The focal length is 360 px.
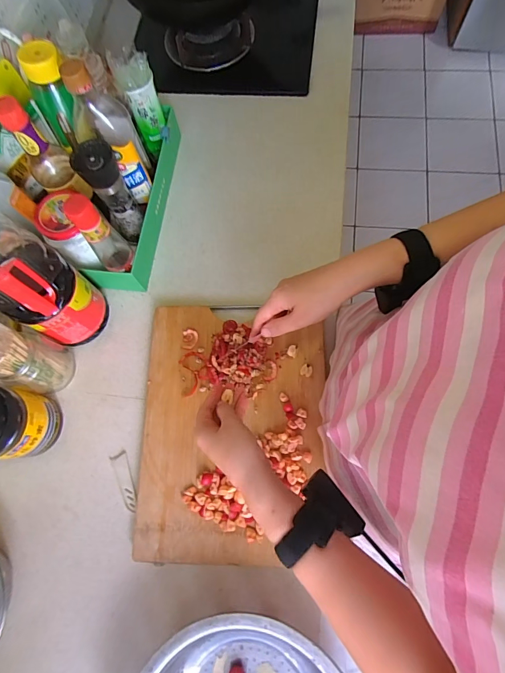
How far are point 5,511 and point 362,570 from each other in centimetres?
52.7

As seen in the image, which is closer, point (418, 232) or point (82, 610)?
point (418, 232)

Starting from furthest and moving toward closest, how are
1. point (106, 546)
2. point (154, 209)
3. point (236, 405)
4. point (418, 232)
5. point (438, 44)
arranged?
point (438, 44), point (154, 209), point (106, 546), point (236, 405), point (418, 232)

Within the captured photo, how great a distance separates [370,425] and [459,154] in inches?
70.25

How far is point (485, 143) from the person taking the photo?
5.192 feet

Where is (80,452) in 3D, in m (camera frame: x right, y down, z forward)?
(-0.268, 0.181, 0.557)

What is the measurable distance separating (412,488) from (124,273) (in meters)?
0.51

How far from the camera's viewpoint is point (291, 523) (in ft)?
1.07

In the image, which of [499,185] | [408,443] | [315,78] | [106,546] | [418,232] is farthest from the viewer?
[499,185]

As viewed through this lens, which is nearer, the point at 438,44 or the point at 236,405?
the point at 236,405

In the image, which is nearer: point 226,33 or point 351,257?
point 351,257

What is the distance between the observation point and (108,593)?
0.50 meters

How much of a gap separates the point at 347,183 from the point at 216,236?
1151 mm

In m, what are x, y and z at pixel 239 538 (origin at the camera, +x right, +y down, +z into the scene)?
(-0.018, 0.275, 0.485)

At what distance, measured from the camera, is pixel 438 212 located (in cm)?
151.0

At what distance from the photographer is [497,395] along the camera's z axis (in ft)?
0.64

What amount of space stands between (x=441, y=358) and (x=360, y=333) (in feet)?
0.58

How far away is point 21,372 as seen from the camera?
0.49 m

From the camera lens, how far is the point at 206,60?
804 mm

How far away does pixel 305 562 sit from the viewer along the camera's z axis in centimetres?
31.2

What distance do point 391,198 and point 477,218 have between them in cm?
133.5

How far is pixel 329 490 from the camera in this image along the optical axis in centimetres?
38.0

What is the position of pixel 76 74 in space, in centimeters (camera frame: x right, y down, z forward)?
(-22.6, -33.5, 45.7)
